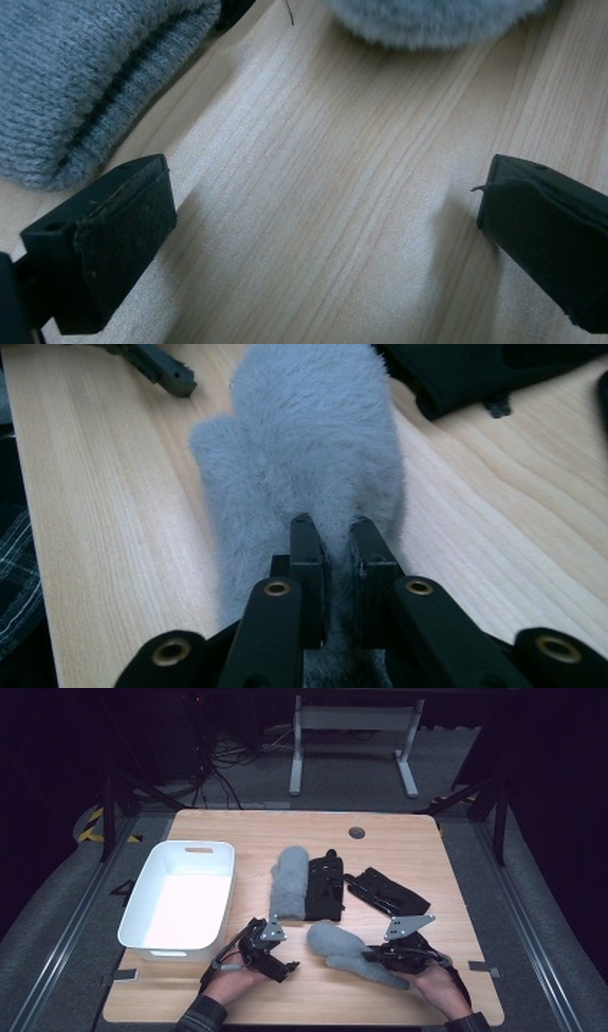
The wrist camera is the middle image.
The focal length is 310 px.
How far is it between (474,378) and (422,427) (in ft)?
0.121

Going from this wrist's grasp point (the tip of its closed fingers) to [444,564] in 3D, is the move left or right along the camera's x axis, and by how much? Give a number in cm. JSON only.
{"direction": "right", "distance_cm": 5.6}

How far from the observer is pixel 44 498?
0.178 metres

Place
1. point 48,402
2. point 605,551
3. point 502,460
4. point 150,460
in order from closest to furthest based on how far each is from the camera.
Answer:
point 605,551 < point 502,460 < point 150,460 < point 48,402

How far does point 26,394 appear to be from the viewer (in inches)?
8.54

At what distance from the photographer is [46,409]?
20.9cm

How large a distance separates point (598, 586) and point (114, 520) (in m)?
0.233

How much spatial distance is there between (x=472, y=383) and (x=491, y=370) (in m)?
0.013

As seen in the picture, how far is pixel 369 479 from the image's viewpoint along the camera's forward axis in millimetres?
120

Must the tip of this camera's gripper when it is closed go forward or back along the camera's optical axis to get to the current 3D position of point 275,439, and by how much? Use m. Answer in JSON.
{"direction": "forward", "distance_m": 0.027}

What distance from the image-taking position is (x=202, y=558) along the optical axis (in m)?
0.153

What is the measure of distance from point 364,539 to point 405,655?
3.2 cm

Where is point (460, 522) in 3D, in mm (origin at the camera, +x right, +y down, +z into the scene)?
(75, 3, 150)

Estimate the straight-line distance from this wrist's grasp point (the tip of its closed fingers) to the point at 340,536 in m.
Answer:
0.012

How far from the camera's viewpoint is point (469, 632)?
2.15 inches

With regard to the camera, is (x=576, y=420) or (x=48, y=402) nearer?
(x=576, y=420)

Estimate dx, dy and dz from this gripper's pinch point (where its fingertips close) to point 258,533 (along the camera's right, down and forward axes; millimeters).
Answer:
(-25, 0, 4)

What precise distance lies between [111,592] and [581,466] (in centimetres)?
24.2

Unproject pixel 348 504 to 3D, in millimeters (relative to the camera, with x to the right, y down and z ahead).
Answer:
(15, -4, 108)

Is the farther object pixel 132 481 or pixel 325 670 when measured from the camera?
pixel 132 481

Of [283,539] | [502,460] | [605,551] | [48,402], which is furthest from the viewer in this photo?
[48,402]

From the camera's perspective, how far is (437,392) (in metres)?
0.166

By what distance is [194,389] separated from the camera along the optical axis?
0.205m

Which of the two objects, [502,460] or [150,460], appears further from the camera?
[150,460]

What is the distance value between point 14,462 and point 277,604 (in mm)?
340

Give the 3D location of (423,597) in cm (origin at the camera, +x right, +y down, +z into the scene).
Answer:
(2.5, 1.7, 6.5)

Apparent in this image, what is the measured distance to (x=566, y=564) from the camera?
0.137m
